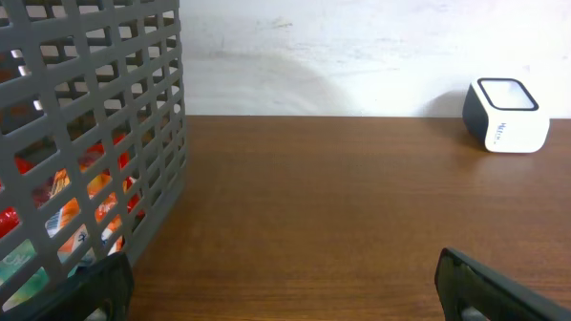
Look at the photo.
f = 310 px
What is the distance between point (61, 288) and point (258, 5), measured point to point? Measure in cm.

55.7 cm.

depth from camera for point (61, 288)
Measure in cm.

7.0 cm.

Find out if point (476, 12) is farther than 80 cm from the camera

No.

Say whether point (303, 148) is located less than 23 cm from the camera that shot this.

No.

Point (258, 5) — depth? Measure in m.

0.539 m.

